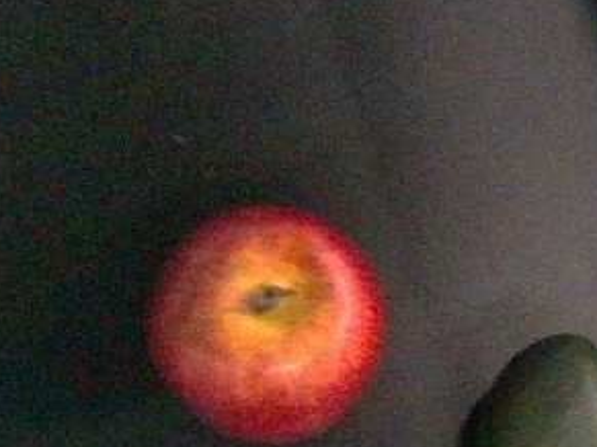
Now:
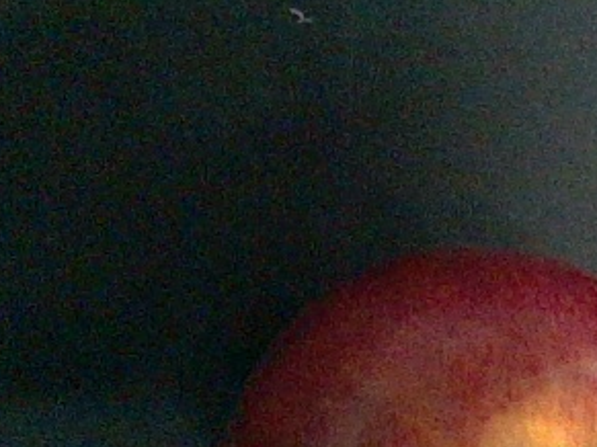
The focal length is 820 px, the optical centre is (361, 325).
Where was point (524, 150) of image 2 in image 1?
[304, 185]
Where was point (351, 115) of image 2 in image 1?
[214, 185]
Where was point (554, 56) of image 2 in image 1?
[313, 137]
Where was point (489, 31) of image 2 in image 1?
[278, 132]
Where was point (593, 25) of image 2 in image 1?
[331, 118]
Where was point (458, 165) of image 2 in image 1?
[271, 198]
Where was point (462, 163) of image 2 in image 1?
[273, 197]
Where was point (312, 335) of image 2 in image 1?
[173, 252]
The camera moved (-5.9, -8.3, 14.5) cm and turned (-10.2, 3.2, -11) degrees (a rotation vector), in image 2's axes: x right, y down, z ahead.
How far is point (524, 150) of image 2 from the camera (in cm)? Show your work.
In image 1: (304, 185)
Lens distortion: small
With the camera's turn undone = (304, 185) rotated by (10.2, -3.2, 11) degrees = (298, 15)
Parallax in x = 298 − 524 = -226 px
Pixels from centre = 298 − 361 = -63 px
Depth = (focal length × move right − pixels from centre × move ahead) / parallax = (820 × (-5.9) − (-63) × 14.5) / (-226) = (-4838 − (-913.5)) / (-226) = -3924.5 / (-226) = 17.4 cm
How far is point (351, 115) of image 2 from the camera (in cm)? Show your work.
In image 1: (214, 185)
Lens distortion: small
With the camera's turn undone = (214, 185) rotated by (10.2, -3.2, 11) degrees = (203, -6)
Parallax in x = 203 − 351 = -148 px
Pixels from centre = 203 − 361 = -158 px
Depth = (focal length × move right − pixels from centre × move ahead) / parallax = (820 × (-5.9) − (-158) × 14.5) / (-148) = (-4838 − (-2291)) / (-148) = -2547 / (-148) = 17.2 cm
